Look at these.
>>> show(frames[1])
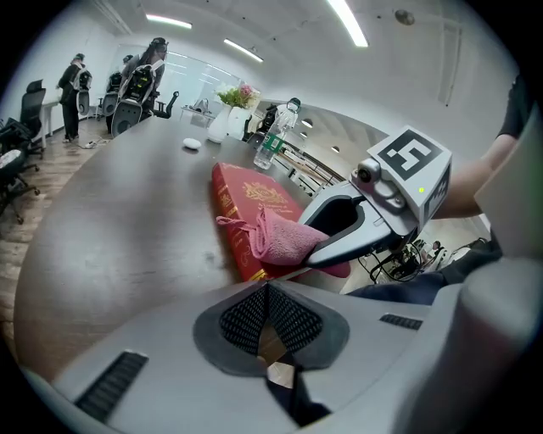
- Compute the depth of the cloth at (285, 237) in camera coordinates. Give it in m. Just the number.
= 0.114
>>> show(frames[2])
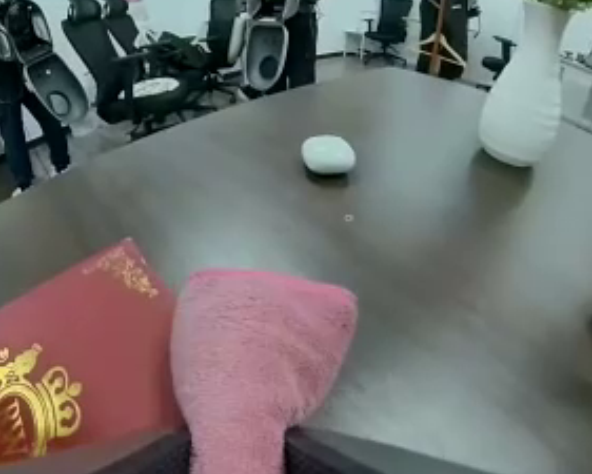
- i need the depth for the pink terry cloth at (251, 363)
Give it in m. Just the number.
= 0.098
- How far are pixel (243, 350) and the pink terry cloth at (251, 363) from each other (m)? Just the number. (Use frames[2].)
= 0.005
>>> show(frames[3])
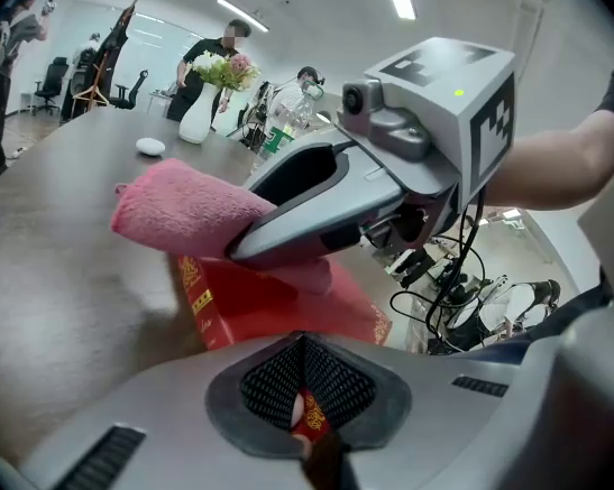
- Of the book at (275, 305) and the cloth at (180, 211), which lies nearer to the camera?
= cloth
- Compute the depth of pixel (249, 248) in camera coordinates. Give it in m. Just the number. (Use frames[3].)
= 0.101
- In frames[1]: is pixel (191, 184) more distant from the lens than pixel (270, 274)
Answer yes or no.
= yes
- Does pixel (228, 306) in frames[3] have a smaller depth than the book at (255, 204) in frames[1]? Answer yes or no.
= yes
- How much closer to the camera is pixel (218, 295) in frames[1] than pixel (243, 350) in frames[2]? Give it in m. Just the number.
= 0.028
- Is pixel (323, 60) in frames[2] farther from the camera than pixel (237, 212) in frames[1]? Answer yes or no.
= yes
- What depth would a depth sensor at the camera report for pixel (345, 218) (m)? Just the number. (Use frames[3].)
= 0.092
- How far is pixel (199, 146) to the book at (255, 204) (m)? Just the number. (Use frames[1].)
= 0.371
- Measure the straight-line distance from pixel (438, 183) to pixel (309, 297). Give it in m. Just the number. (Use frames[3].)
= 0.129
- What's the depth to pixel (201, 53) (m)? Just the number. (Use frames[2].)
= 2.249
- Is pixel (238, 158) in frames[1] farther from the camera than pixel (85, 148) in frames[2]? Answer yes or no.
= no
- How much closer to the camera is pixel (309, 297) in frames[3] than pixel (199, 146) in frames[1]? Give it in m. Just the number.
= 0.242
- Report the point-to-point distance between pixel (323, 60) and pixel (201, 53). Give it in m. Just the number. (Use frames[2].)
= 2.746
